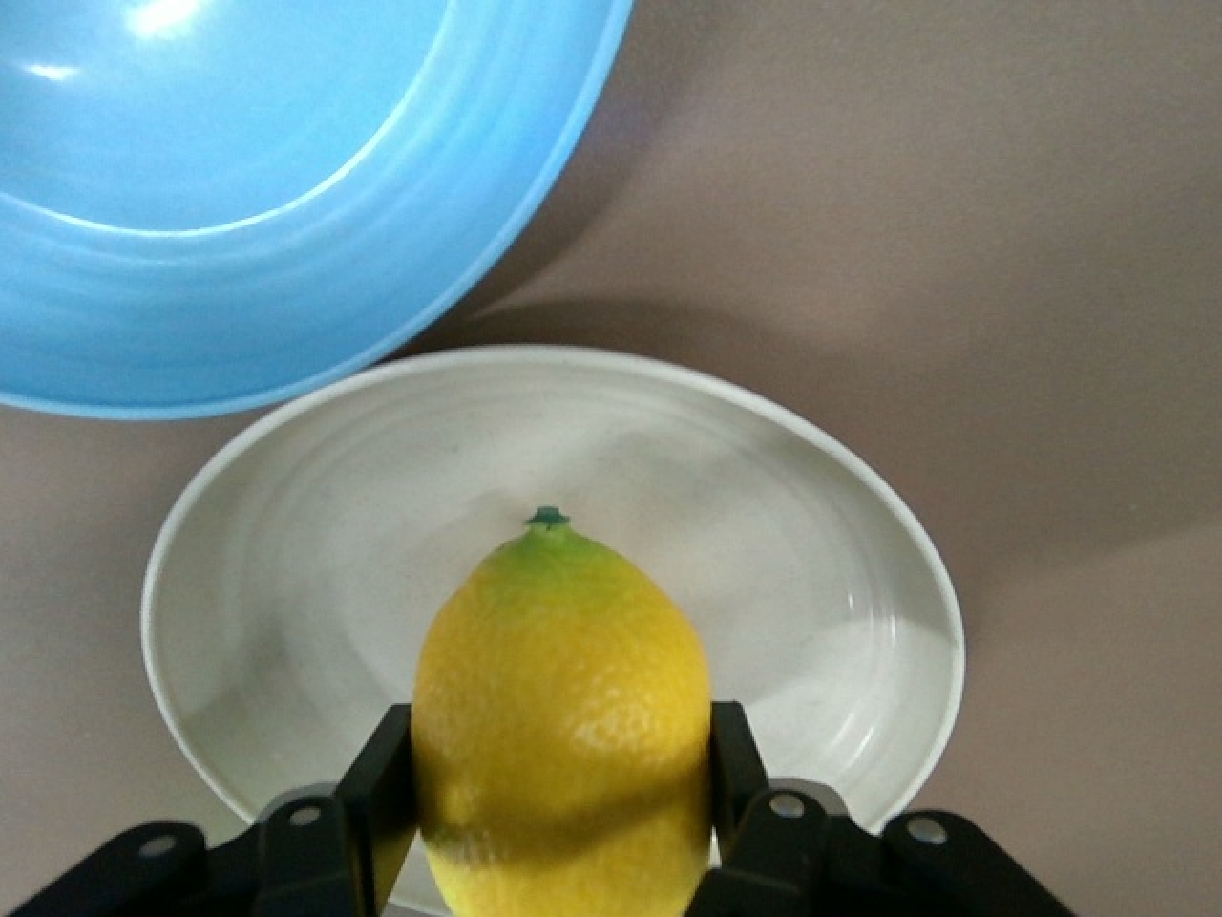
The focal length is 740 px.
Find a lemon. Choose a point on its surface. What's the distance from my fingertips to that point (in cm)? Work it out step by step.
Where the fingertips would meet: at (567, 730), depth: about 16.4 cm
Lemon: at (562, 696), depth: about 12.8 cm
Ahead = object depth - fingertip depth = 12.8 - 16.4 = -3.6 cm
Right of the fingertips: about 0.2 cm
Down from the fingertips: about -1.9 cm
Distance = sqrt(ahead^2 + right^2 + down^2) = sqrt((-3.6)^2 + 0.2^2 + (-1.9)^2) = 4.1 cm
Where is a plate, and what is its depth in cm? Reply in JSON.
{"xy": [312, 553], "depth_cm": 17.3}
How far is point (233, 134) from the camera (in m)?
0.13
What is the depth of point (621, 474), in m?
0.16
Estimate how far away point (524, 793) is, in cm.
12.4
